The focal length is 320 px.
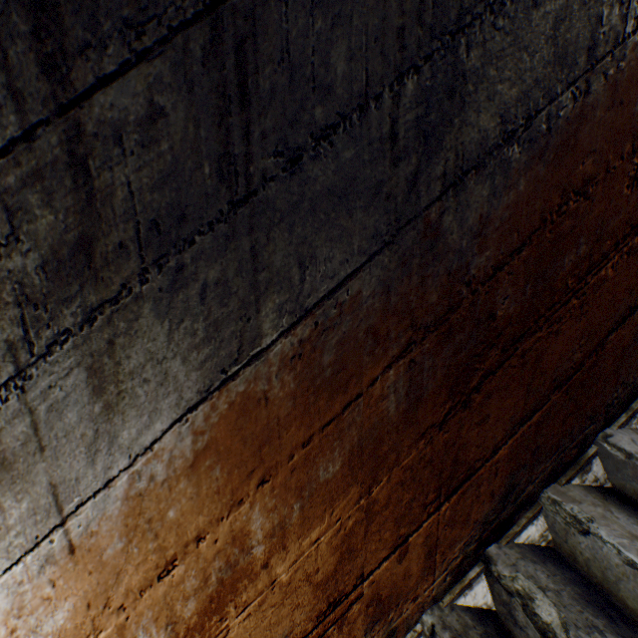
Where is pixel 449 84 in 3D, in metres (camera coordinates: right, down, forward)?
(0.30, -0.54, 0.73)

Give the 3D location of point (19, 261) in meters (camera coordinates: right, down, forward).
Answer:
(-0.52, -0.10, 0.56)

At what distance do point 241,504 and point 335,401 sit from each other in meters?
0.35

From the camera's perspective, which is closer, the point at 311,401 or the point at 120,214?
the point at 120,214

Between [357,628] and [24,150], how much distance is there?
1.52 m

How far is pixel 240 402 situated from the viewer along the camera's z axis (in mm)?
747

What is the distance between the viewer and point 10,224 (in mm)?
539

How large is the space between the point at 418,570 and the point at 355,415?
67 cm

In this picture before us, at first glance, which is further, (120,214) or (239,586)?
(239,586)

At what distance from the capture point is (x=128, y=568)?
751 millimetres

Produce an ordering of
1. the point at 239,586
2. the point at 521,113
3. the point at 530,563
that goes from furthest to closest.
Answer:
the point at 530,563
the point at 239,586
the point at 521,113

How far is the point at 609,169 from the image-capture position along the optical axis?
94 centimetres

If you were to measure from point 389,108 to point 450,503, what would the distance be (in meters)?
1.16

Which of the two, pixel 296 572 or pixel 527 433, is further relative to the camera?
pixel 527 433

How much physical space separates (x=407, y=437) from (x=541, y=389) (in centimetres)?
52

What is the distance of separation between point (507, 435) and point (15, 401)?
1310 millimetres

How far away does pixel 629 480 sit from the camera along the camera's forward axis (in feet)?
3.68

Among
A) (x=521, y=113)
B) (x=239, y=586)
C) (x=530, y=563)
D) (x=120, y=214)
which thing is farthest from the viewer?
(x=530, y=563)

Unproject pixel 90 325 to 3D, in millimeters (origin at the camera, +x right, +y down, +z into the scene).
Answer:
(-442, 13, 617)

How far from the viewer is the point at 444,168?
2.55ft

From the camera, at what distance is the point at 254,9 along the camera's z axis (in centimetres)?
58

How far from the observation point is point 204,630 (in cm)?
86

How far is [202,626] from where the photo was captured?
0.85 m
